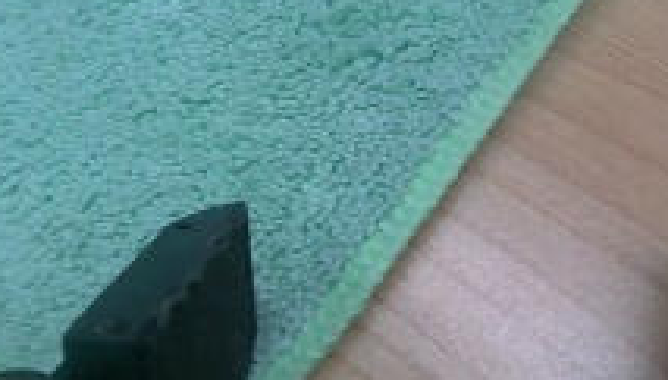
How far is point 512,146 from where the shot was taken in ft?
0.38

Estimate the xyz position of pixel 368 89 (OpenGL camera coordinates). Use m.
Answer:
(0.006, 0.016, -0.108)

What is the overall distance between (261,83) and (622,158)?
62 mm

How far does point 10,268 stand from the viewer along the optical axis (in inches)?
4.02

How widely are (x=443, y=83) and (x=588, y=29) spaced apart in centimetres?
3.8

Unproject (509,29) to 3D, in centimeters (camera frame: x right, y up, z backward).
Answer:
(3.1, 2.8, -11.6)

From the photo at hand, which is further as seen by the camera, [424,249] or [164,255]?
[424,249]

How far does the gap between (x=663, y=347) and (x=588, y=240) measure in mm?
20

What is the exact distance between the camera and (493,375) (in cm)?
10.1

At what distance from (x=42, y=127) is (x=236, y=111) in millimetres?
30

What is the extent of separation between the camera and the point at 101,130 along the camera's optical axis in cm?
11.0

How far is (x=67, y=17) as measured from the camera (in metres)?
0.12

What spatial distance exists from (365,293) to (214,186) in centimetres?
2.8

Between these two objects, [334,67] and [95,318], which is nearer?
[95,318]

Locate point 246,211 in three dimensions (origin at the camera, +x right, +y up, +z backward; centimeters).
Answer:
(-1.1, -0.3, -9.2)

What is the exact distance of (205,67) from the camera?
0.373 ft

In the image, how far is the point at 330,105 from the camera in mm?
107

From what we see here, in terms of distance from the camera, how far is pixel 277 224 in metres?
0.10

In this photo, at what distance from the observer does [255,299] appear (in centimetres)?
9.5

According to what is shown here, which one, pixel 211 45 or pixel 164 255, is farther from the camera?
pixel 211 45

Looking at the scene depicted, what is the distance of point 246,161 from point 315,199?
1.2 cm
